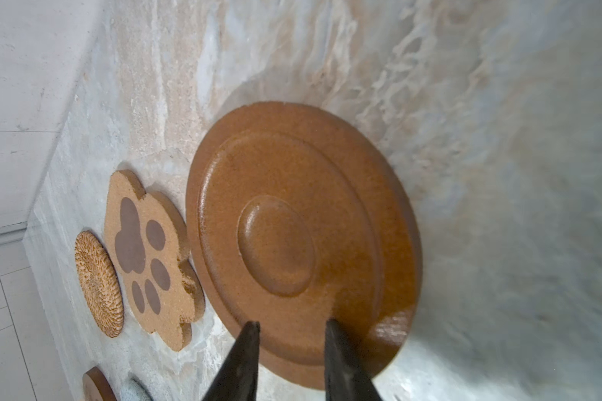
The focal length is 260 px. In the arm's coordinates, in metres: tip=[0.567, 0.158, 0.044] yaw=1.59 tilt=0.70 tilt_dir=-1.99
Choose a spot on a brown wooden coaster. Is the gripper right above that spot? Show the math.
Brown wooden coaster: pixel (303, 232)
Where the gripper would land: (302, 318)
Error right in the picture ≈ 0.001 m
Error up in the picture ≈ 0.034 m
Picture right, in the arm's axes = (cos(yaw), sin(yaw)) = (cos(1.59), sin(1.59)) = (-0.019, 1.000)
Picture up, in the arm's axes = (-sin(yaw), cos(yaw)) = (-1.000, -0.019)
Move = error right · picture right + error up · picture up = 0.001 · (-0.019, 1.000) + 0.034 · (-1.000, -0.019) = (-0.034, 0.000) m
New position = tip + move = (0.567, 0.158) + (-0.034, 0.000) = (0.533, 0.158) m
Length of the move = √((-0.034)² + 0.000²) = 0.034 m
Lined up (within 0.02 m)? 0.034 ≥ 0.02, so no
